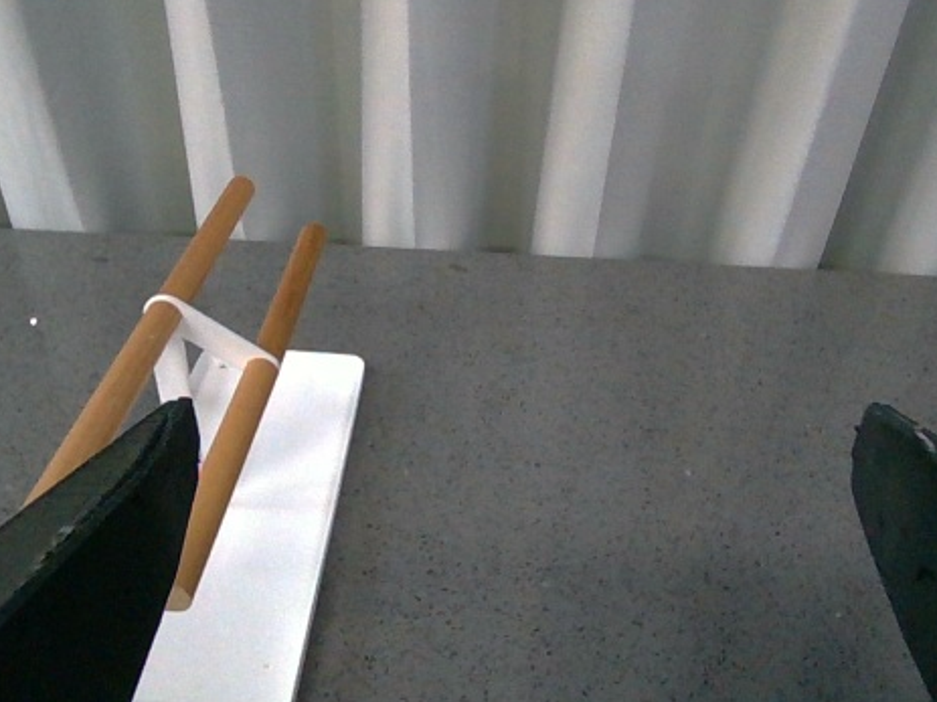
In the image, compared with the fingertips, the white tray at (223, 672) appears lower.
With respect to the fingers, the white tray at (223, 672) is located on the left.
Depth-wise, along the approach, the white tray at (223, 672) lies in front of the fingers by 5.6 inches.
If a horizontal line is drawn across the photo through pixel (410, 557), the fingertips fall above it.
